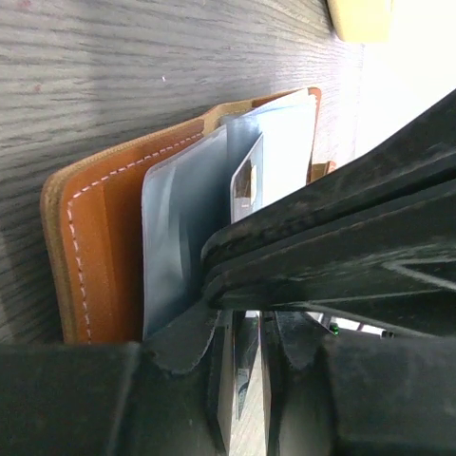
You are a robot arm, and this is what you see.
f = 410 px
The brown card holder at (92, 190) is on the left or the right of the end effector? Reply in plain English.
My answer: left.
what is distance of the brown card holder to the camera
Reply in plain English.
I'd estimate 73 mm.
